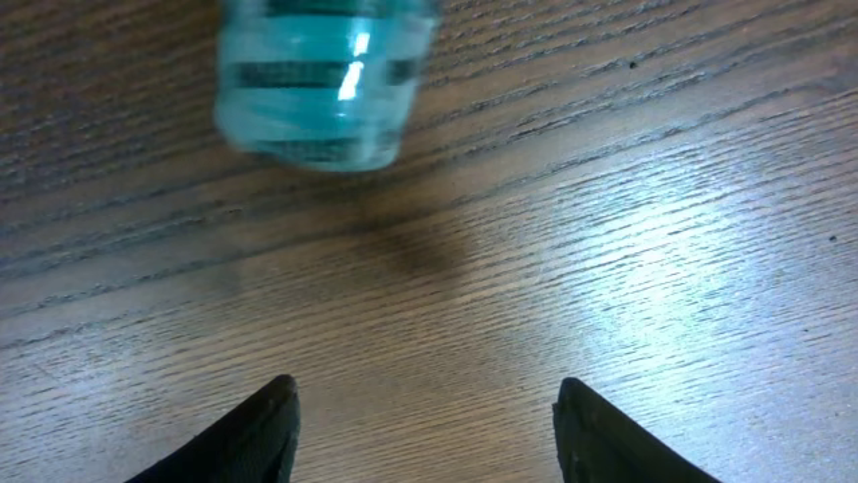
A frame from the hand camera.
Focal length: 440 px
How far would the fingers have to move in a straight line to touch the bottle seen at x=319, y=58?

around 2.8 in

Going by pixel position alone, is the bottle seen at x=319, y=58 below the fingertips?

no

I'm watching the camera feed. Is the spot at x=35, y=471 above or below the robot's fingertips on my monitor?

below

